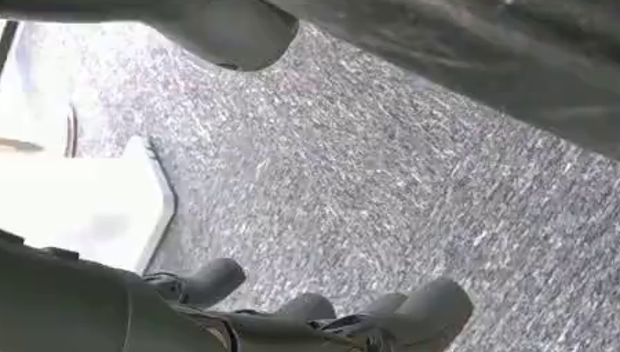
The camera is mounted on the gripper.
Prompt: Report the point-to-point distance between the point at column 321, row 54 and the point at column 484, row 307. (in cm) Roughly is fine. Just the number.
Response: 43

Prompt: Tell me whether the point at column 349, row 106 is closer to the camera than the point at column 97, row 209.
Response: Yep.

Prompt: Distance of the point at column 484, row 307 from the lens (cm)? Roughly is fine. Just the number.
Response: 63

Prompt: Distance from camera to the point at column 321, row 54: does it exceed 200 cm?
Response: Nope.

